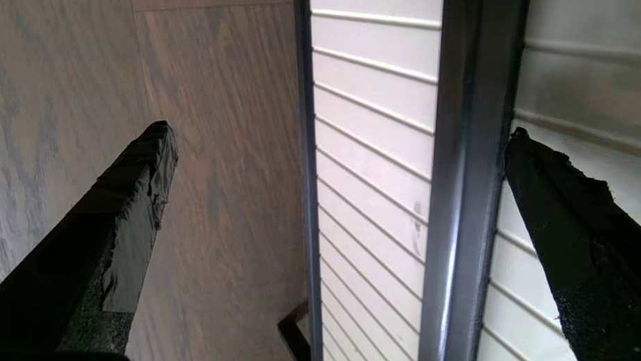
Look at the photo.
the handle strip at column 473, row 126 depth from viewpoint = 14 cm
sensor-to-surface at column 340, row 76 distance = 24 cm
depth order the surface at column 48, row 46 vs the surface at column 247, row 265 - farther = the surface at column 247, row 265
